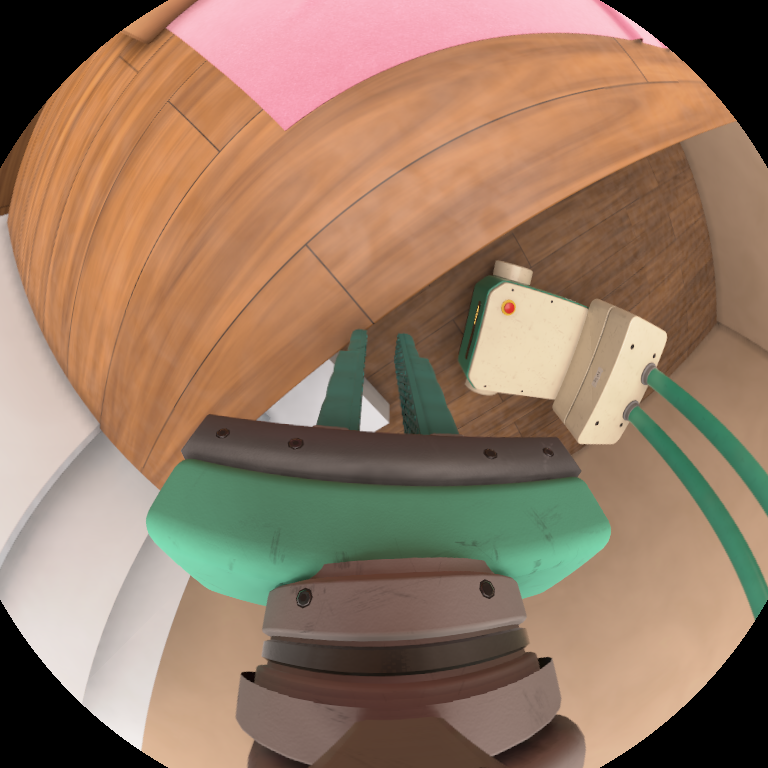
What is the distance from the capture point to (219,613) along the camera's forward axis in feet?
1.89

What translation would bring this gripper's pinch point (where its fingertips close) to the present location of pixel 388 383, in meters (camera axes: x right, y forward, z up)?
(0.020, 0.862, -0.028)

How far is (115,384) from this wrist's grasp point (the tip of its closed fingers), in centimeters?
37.2

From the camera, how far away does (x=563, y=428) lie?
46.22 inches

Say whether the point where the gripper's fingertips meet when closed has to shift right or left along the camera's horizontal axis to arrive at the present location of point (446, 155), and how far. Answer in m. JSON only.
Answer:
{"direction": "right", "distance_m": 0.046}

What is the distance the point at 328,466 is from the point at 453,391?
105.7 cm

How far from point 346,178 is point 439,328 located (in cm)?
84.1

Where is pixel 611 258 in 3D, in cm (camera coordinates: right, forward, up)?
(96.9, 74.4, 53.4)

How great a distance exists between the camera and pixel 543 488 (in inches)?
2.47

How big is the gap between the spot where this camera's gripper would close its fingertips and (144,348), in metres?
0.26

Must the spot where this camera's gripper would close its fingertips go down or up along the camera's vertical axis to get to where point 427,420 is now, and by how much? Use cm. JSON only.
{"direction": "down", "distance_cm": 4.5}

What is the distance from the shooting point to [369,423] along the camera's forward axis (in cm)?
100.6

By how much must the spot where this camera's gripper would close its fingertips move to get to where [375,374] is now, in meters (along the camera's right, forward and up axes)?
(-0.031, 0.843, 0.008)

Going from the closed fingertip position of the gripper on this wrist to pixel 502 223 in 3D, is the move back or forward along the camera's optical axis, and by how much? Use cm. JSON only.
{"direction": "back", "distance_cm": 5.1}

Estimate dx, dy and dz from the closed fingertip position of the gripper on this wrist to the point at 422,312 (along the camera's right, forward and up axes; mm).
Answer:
(140, 716, 226)

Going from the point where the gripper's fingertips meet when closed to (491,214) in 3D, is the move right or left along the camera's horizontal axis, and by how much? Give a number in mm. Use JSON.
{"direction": "right", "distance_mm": 79}

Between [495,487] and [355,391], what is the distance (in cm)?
7.6

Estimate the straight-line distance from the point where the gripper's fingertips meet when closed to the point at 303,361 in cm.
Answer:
6.6

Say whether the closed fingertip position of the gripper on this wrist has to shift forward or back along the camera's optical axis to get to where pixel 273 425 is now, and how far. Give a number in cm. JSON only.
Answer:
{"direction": "back", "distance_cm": 12.9}

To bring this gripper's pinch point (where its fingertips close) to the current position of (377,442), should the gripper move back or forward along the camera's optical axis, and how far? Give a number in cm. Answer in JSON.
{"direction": "back", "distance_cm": 13.0}
